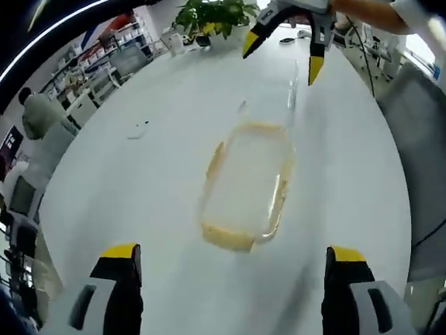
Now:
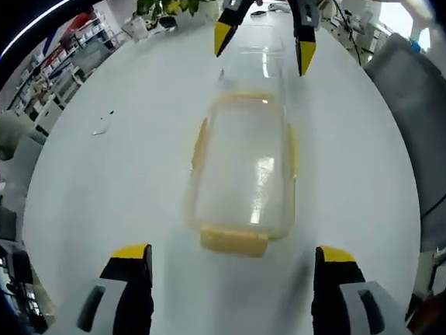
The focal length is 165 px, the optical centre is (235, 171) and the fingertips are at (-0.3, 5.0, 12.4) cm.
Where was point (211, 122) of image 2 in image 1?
[227, 146]
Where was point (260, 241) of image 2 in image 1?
[248, 241]
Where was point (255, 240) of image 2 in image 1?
[245, 240]
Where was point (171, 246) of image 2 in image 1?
[182, 242]
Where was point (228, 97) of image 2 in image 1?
[245, 126]
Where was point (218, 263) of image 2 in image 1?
[223, 259]
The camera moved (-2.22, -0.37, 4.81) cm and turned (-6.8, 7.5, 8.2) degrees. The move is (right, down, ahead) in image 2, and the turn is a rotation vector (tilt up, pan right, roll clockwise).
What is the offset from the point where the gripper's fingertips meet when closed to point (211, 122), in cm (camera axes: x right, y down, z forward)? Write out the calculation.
In image 1: (227, 146)
Lens distortion: too large to triangulate
Depth ≈ 21.6 cm
Right of the camera ≈ -3.2 cm
Down from the camera ≈ -6.7 cm
From the fingertips = (right, down, depth) − fingertips = (-3.2, -6.7, 21.6) − (-0.3, 5.0, 12.4) = (-2.9, -11.7, 9.2) cm
Between the fingers? no
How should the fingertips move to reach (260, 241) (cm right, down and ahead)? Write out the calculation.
In image 1: (248, 241)
Lens distortion: small
Corrected for the turn = (248, 241) rotated by (6.8, -7.5, -8.2) degrees = (234, 218)
Parallax in x = 234 − 260 = -26 px
Pixels from centre = 234 − 235 = -1 px
Depth = (focal length × move right − pixels from centre × move ahead) / parallax = (165 × (-2.22) − (-1) × 4.81) / (-26) = (-366.3 − (-4.81)) / (-26) = -361.49 / (-26) = 13.9 cm
Right of the camera ≈ 2.3 cm
Down from the camera ≈ 6.3 cm
From the fingertips = (right, down, depth) − fingertips = (2.3, 6.3, 13.9) − (-0.3, 5.0, 12.4) = (2.6, 1.3, 1.5) cm
Between the fingers? maybe
